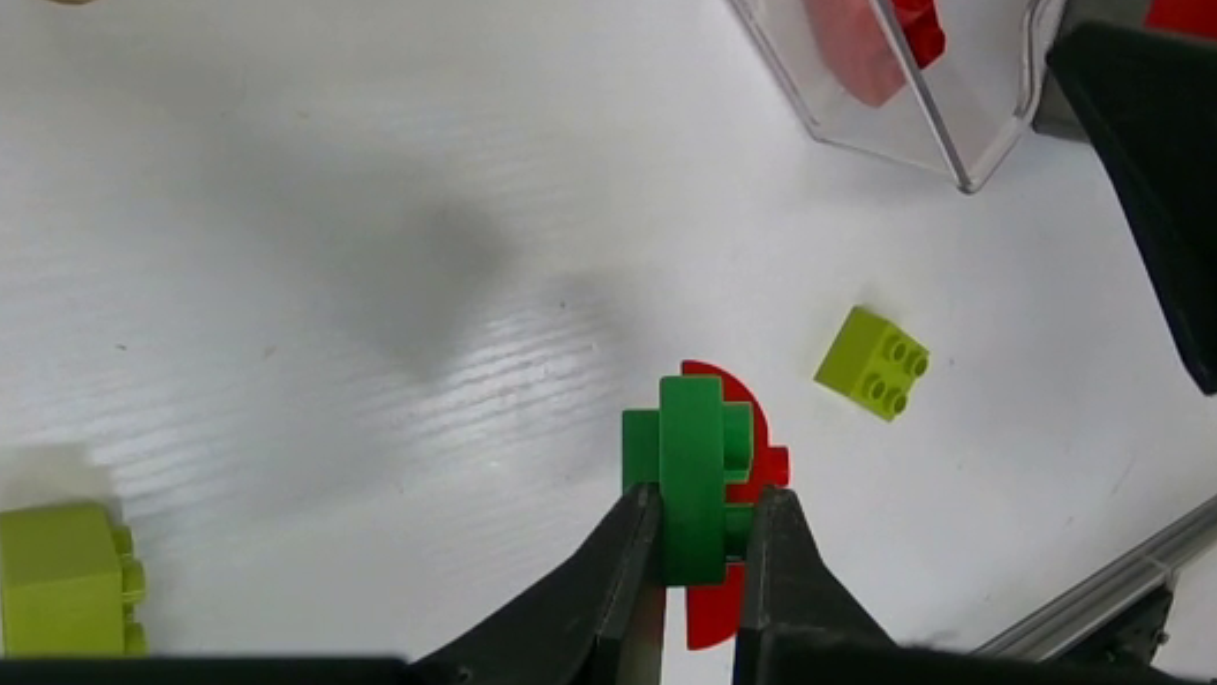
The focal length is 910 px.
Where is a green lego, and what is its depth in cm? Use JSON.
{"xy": [872, 365], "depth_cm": 33.0}
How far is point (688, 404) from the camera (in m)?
0.14
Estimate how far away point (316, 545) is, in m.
0.24
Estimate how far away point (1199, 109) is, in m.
0.17
